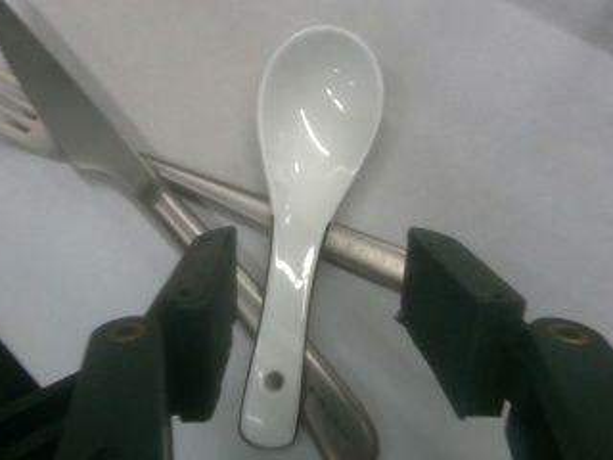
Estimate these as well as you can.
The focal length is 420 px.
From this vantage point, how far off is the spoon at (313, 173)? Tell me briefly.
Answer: Somewhere near 147 mm.
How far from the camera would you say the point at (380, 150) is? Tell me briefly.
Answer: Roughly 153 mm from the viewpoint.
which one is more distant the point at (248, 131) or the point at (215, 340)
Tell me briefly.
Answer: It's the point at (248, 131).
